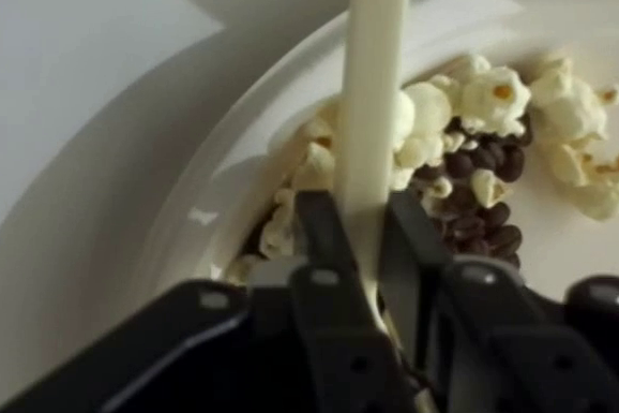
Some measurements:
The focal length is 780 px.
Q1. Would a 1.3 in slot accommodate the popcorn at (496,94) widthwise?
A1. yes

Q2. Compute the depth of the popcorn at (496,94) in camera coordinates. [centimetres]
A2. 18 cm

